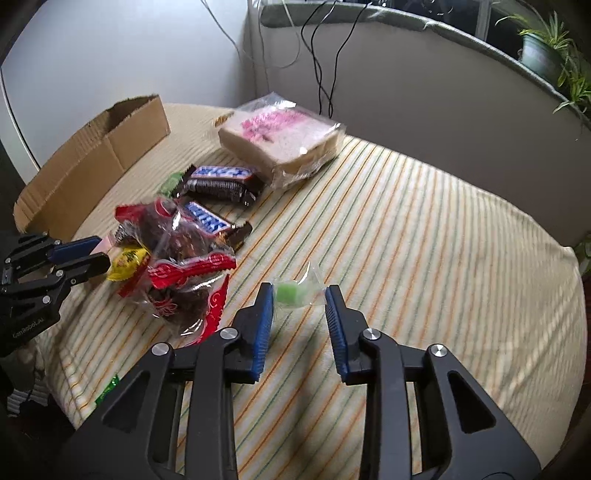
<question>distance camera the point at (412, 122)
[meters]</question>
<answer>0.447 m</answer>
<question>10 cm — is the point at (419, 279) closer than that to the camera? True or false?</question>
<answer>False</answer>
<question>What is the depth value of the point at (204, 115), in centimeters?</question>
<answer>30.1 cm</answer>
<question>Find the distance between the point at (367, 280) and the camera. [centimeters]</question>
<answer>14.7 cm</answer>
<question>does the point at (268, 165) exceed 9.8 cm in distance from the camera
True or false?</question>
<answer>True</answer>
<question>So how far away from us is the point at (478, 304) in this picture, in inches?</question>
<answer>5.0 in</answer>
